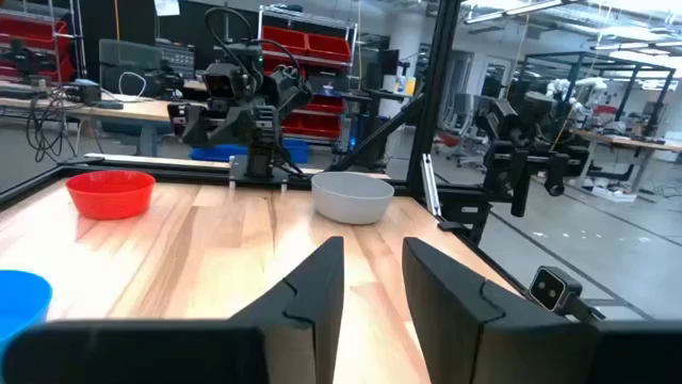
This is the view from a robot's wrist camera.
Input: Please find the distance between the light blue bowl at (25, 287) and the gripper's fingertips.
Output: Approximately 364 millimeters
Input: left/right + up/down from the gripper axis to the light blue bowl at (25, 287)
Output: 299 millimeters to the left / 128 millimeters down
